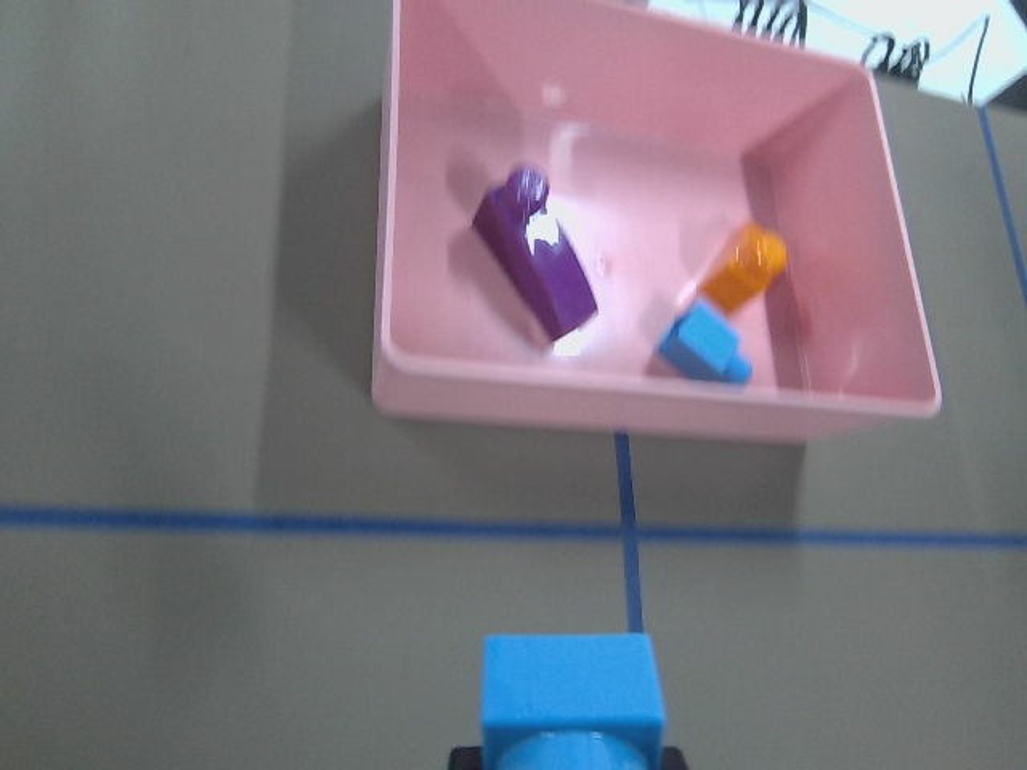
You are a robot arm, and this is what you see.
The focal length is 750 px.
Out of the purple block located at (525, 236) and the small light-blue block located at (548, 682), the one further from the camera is the purple block.
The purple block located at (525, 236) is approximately 0.043m in width.
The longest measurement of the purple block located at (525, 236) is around 0.097m.
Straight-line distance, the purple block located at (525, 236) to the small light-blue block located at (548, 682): 0.345m.
